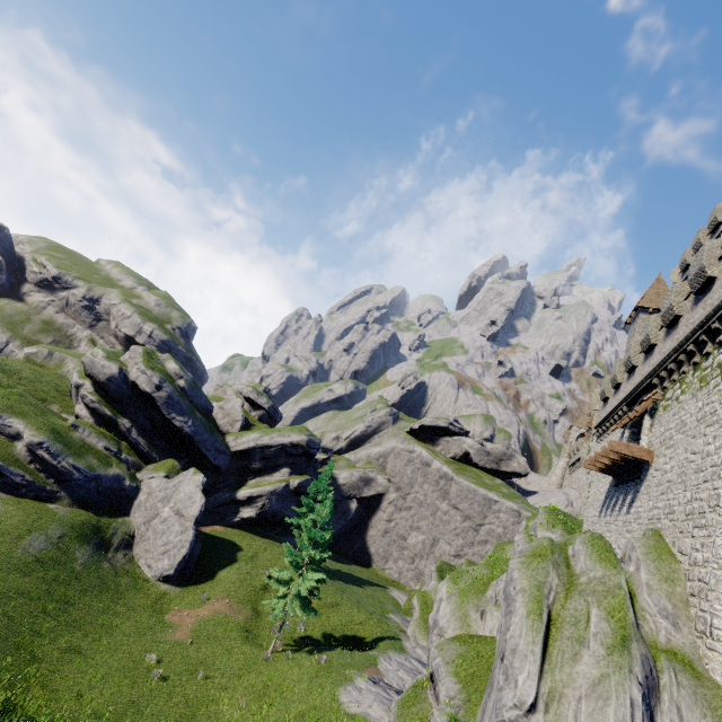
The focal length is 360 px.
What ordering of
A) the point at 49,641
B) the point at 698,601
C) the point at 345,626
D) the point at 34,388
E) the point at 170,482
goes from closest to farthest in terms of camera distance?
1. the point at 698,601
2. the point at 49,641
3. the point at 345,626
4. the point at 170,482
5. the point at 34,388

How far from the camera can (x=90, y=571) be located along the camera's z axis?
26.7 meters

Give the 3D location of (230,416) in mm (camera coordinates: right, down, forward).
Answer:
(-16942, 7261, 46938)

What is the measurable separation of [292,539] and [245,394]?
2100 centimetres

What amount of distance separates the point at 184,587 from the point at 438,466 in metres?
32.7

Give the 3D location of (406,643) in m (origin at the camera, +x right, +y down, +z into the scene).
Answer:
(3.76, 23.28, 29.73)

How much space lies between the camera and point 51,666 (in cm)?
1916

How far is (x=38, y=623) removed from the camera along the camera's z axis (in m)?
21.0

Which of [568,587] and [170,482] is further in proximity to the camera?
[170,482]

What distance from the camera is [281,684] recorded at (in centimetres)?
2114

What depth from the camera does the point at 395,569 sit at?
156 feet

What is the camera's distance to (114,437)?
1446 inches

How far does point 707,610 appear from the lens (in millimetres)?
10305

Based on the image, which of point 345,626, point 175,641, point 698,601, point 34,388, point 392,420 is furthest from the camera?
point 392,420

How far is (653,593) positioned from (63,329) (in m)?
72.1

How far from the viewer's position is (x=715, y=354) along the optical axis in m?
13.9

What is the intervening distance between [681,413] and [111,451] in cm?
4332

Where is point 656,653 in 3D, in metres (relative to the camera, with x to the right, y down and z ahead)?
(8.21, 8.15, 10.05)

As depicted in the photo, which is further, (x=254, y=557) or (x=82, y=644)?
(x=254, y=557)

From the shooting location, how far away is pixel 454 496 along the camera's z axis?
1841 inches

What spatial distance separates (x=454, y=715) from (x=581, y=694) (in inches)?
354

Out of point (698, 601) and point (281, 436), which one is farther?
point (281, 436)

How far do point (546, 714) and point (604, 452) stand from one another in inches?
558
